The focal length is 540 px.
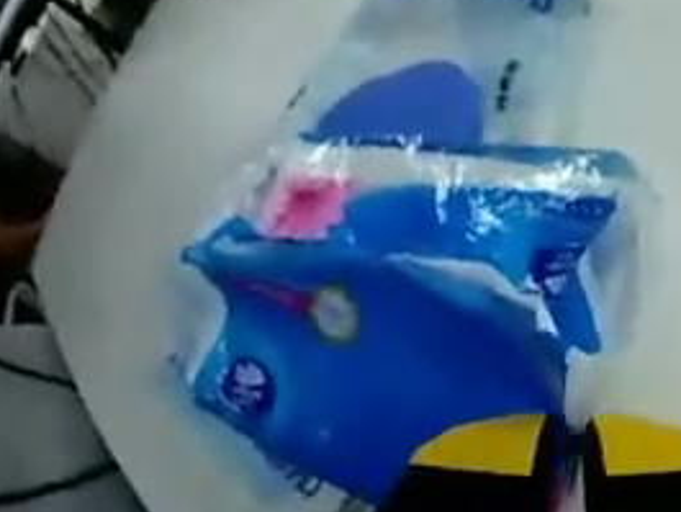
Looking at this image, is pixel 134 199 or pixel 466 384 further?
pixel 134 199

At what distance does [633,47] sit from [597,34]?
0.015 meters

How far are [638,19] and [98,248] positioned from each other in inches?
14.46

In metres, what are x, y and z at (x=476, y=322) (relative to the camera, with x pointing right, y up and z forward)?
(0.030, -0.015, 0.120)

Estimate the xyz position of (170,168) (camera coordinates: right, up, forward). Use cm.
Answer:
(-10.8, 4.8, 32.6)

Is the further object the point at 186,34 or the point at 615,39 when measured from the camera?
the point at 186,34

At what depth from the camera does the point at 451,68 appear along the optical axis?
0.181 meters

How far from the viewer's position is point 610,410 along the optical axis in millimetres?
120

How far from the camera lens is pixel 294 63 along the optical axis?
0.270 meters

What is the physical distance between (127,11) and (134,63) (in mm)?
1380

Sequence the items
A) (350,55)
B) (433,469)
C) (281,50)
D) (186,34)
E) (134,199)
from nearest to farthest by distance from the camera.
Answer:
1. (433,469)
2. (350,55)
3. (281,50)
4. (134,199)
5. (186,34)

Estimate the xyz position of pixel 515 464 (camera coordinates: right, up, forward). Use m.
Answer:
(0.027, -0.036, 0.086)

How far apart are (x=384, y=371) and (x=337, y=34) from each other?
6.96 inches

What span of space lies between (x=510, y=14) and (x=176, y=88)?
27.3cm

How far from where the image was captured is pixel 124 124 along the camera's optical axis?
424 millimetres

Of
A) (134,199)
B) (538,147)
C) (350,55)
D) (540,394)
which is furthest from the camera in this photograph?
(134,199)

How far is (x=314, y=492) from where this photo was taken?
0.537 feet

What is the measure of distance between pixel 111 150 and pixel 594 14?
38.9 centimetres

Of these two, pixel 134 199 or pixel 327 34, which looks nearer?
pixel 327 34

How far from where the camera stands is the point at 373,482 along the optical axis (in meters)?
0.145

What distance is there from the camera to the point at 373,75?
0.682ft

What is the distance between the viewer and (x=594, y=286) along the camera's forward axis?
120 mm

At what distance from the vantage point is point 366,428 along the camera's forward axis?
0.146 metres
